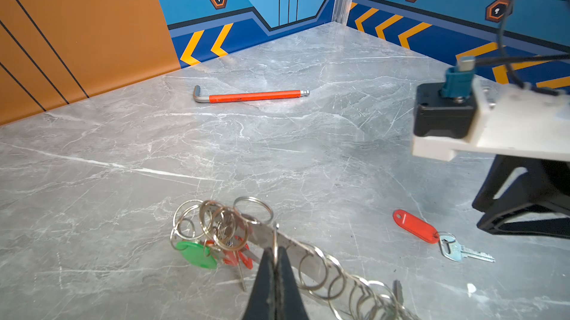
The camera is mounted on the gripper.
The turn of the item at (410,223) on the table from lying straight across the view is 36 degrees.
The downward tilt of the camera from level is 51 degrees.
